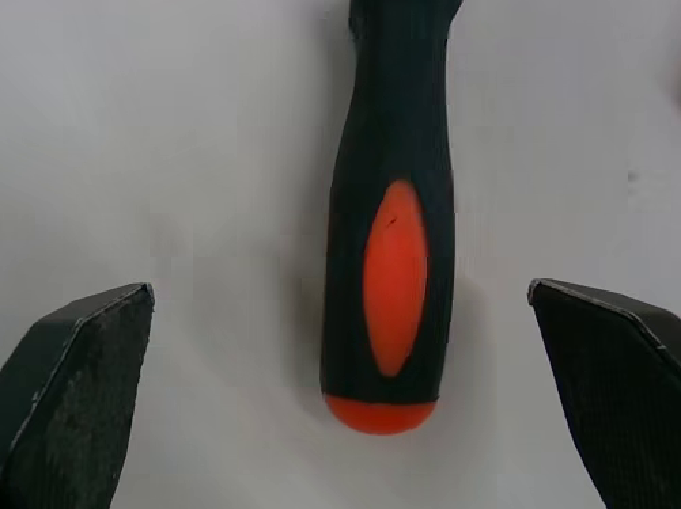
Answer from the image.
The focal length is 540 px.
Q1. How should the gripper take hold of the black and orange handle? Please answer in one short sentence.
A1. The gripper should close gently on the two long sides of the handle, across its narrow width.

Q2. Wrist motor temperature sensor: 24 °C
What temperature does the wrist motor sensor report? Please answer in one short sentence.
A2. The wrist motor sensor reports a temperature of 24 °C.

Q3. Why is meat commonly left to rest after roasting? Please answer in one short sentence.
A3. Resting allows the meat to retain more of its juices when it is carved.

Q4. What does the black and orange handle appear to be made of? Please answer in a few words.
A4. Plastic or rubber

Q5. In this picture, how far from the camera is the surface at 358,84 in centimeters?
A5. 11.1 centimetres

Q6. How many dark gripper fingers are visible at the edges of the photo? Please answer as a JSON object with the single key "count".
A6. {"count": 2}

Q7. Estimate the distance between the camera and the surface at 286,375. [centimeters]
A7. 12.0 centimetres

